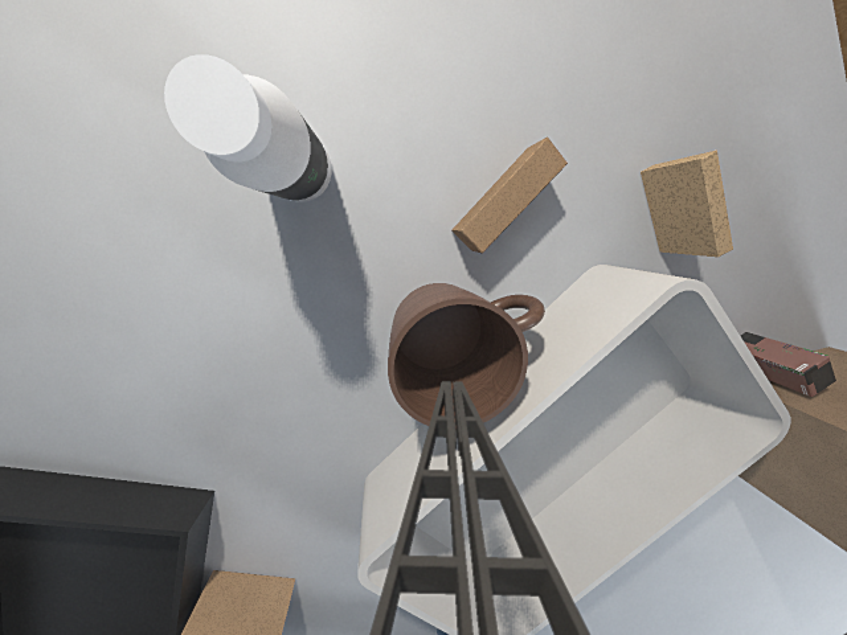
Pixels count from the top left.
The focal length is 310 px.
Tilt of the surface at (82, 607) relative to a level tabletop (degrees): 0
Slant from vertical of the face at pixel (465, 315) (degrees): 90
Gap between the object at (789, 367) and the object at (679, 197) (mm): 124
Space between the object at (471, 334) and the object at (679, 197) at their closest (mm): 126
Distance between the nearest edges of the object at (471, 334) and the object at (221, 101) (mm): 90
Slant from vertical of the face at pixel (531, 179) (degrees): 90
